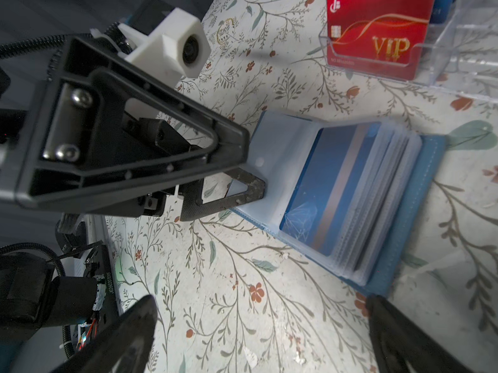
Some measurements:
Determine the vertical component, in the gripper camera image, of the red VIP card at (x=375, y=29)'s offset from the gripper's pointing line.
(A) down: 11.4 cm
(B) up: 11.4 cm
B
Under 20 cm from my fingertips to the blue VIP card at (x=337, y=161)?
(A) No
(B) Yes
B
How far to the left or right of where the gripper is pointing is the red VIP card at (x=375, y=29)?
(A) right: 8.8 cm
(B) left: 8.8 cm
A
